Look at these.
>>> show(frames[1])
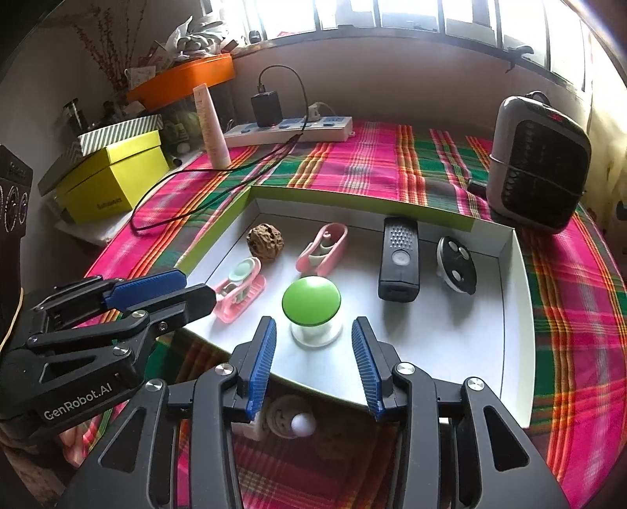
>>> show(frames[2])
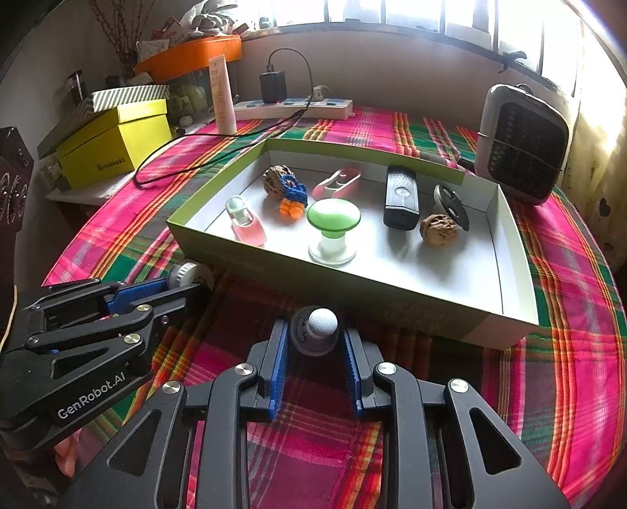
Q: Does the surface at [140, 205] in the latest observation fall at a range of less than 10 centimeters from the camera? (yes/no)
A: no
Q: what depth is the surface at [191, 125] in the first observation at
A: The surface at [191, 125] in the first observation lies at roughly 44.0 centimeters from the camera.
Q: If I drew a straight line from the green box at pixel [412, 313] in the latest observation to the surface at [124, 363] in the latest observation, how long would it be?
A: distance from the green box at pixel [412, 313] in the latest observation to the surface at [124, 363] in the latest observation is roughly 13.0 centimeters
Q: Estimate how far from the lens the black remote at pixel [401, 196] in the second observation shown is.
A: The black remote at pixel [401, 196] in the second observation shown appears at a camera distance of 17.0 centimeters.
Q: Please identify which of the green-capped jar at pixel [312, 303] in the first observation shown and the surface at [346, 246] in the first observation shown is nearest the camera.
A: Looking at the green-capped jar at pixel [312, 303] in the first observation shown and the surface at [346, 246] in the first observation shown, the camera sits closer to the green-capped jar at pixel [312, 303] in the first observation shown.
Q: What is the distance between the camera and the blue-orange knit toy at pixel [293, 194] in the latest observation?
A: The camera's distance to the blue-orange knit toy at pixel [293, 194] in the latest observation comes out to 18.4 centimeters.
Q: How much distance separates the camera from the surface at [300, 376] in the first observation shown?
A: As far as I can tell, the surface at [300, 376] in the first observation shown is 13.5 centimeters from the camera.
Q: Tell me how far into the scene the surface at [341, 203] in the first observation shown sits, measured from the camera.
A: From where the picture was taken, the surface at [341, 203] in the first observation shown is about 19.8 centimeters away.
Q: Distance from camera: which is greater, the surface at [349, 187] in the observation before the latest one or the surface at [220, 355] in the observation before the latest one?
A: Of the surface at [349, 187] in the observation before the latest one and the surface at [220, 355] in the observation before the latest one, the camera is farther from the surface at [349, 187] in the observation before the latest one.
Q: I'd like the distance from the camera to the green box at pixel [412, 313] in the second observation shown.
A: The camera sees the green box at pixel [412, 313] in the second observation shown at a depth of 11.3 centimeters.
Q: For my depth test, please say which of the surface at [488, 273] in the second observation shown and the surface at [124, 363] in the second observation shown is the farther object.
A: Of the surface at [488, 273] in the second observation shown and the surface at [124, 363] in the second observation shown, the one sitting further away is the surface at [488, 273] in the second observation shown.
